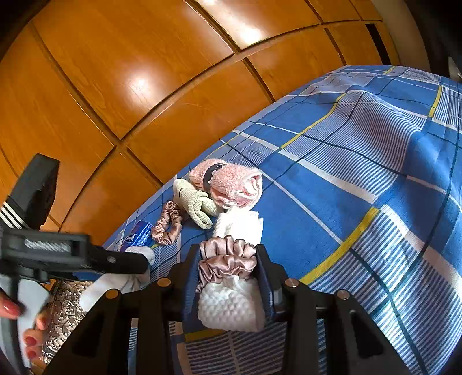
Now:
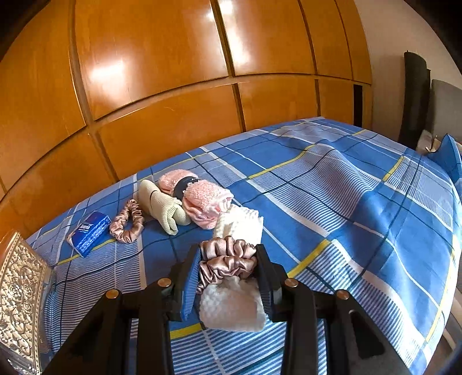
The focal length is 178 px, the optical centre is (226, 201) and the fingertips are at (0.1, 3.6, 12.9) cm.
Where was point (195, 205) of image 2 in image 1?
[221, 193]
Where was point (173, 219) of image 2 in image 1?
[203, 212]
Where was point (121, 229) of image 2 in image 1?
[161, 232]
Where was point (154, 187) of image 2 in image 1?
[182, 185]
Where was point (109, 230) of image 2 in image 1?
[151, 235]
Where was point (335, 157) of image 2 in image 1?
[370, 100]
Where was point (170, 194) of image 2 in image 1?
[200, 187]
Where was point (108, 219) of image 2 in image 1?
[150, 226]
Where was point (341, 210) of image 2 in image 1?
[389, 162]
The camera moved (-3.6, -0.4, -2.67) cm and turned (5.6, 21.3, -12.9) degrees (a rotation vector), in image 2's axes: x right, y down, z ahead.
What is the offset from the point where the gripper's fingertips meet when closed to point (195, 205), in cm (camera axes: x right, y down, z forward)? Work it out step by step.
Match in image 1: (221, 193)
Lens distortion: small
Without the rotation = (221, 193) rotated by (-5.6, -21.3, 12.9) degrees = (151, 202)
Parallax in x = 151 - 195 = -44 px
Pixels from centre = 151 - 226 = -75 px
Depth = (focal length * move right - pixels from centre * move ahead) / parallax = (178 * (-3.6) - (-75) * (-2.67)) / (-44) = (-640.8 - 200.25) / (-44) = -841.05 / (-44) = 19.1 cm
Right of the camera = (x - centre x) * depth / focal length = (195 - 226) * 19.1 / 178 = -3.3 cm
Down from the camera = (y - centre y) * depth / focal length = (205 - 201) * 19.1 / 178 = 0.4 cm
From the fingertips = (right, down, depth) - fingertips = (-3.3, 0.4, 19.1) - (0.1, 3.6, 12.9) = (-3.4, -3.2, 6.2) cm
Is that point where the fingertips would close? no
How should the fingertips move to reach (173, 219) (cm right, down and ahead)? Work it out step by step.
Match in image 1: (203, 212)
Lens distortion: small
Without the rotation = (203, 212) rotated by (-5.6, -21.3, 12.9) degrees = (124, 218)
Parallax in x = 124 - 173 = -49 px
Pixels from centre = 124 - 226 = -102 px
Depth = (focal length * move right - pixels from centre * move ahead) / parallax = (178 * (-3.6) - (-102) * (-2.67)) / (-49) = (-640.8 - 272.34) / (-49) = -913.14 / (-49) = 18.6 cm
Right of the camera ≈ -5.8 cm
Down from the camera ≈ 1.9 cm
From the fingertips = (right, down, depth) - fingertips = (-5.8, 1.9, 18.6) - (0.1, 3.6, 12.9) = (-5.9, -1.7, 5.7) cm
Is that point where the fingertips would close? no
